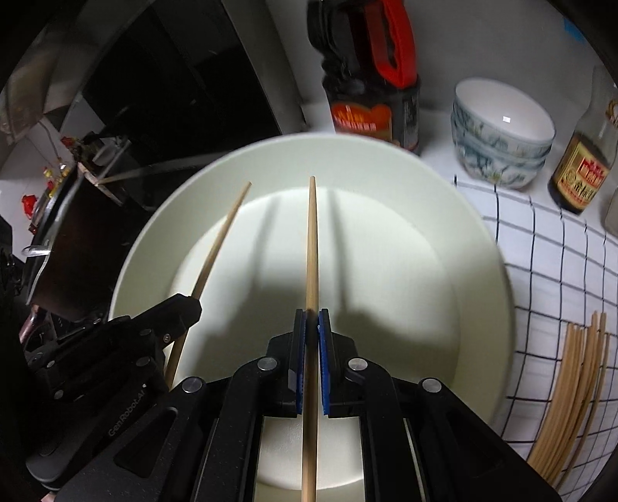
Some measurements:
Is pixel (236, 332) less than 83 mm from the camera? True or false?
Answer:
False.
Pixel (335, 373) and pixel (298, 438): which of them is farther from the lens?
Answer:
pixel (298, 438)
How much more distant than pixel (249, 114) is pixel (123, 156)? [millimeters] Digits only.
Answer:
387
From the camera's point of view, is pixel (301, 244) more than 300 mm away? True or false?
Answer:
False.
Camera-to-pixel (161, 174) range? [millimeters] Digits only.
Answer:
405
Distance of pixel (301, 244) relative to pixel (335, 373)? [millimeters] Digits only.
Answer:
138
